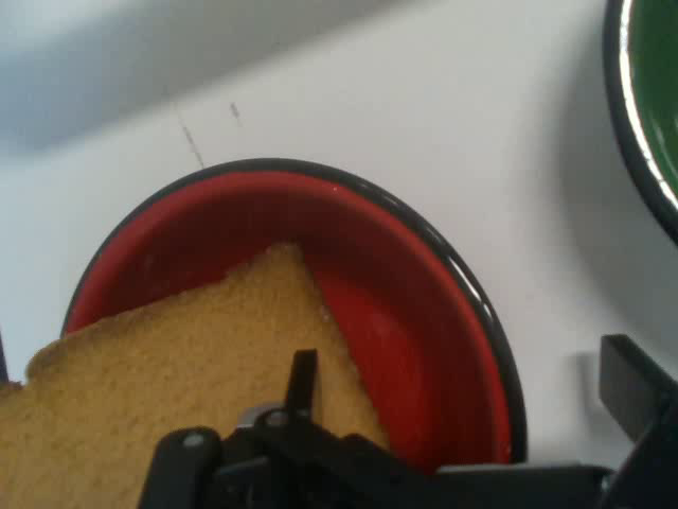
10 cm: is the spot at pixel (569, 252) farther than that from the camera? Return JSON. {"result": true}
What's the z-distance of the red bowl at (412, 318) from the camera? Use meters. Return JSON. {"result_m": 0.217}
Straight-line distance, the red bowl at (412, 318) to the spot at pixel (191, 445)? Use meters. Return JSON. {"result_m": 0.114}
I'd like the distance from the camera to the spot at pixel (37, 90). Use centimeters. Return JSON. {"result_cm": 29.1}
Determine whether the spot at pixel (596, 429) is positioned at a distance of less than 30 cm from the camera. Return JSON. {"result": true}
